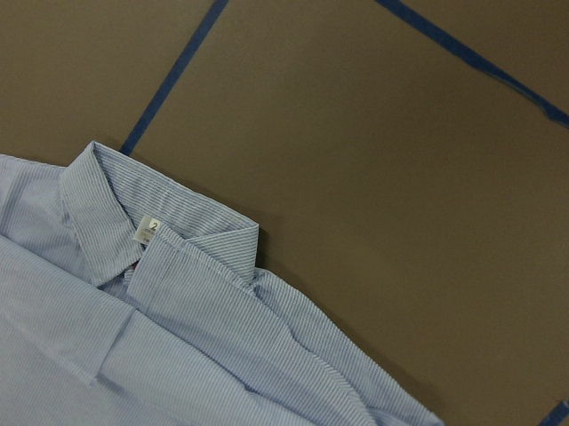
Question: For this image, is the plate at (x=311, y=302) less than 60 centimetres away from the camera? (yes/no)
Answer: no plate visible

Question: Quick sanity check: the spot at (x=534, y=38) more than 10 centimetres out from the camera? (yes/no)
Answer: yes

